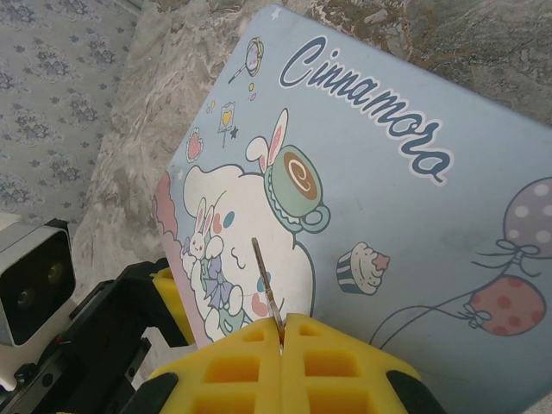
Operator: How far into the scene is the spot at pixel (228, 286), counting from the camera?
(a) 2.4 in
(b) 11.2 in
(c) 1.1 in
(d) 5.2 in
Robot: (d)
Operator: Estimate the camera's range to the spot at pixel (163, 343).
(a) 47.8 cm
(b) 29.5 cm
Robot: (b)
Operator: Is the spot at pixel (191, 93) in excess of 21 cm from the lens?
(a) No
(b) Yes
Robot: (b)
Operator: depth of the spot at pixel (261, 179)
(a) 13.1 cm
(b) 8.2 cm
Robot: (a)
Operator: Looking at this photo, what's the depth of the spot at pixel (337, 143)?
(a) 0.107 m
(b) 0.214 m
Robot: (a)
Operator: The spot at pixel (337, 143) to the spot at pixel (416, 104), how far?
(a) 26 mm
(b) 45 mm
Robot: (a)
